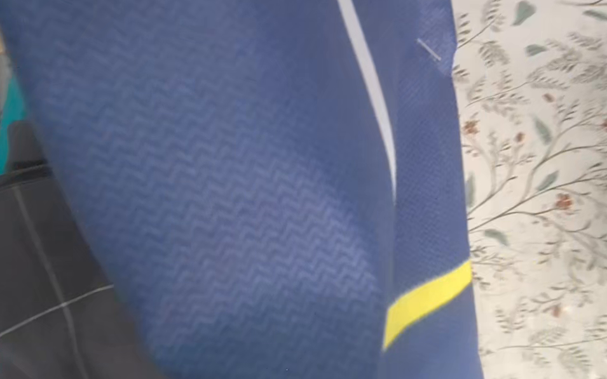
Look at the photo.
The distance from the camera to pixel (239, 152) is 67 mm.
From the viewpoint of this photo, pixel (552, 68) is 407 mm away.
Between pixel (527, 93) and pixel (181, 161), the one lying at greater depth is pixel (527, 93).
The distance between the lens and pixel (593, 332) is 349 mm.
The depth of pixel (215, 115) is 66 mm.
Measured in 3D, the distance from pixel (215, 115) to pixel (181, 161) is 8 mm.
